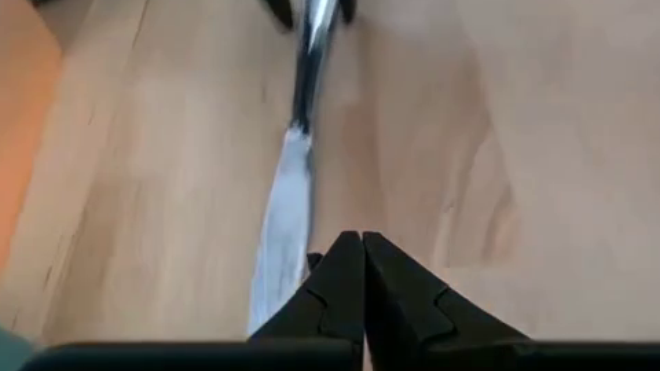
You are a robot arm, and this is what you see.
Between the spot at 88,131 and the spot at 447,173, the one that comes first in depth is the spot at 447,173.
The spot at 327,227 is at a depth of 7.2 inches.
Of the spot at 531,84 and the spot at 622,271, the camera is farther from the spot at 531,84.
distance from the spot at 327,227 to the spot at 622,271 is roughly 4.1 inches
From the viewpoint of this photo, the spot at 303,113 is 8.5 inches away.
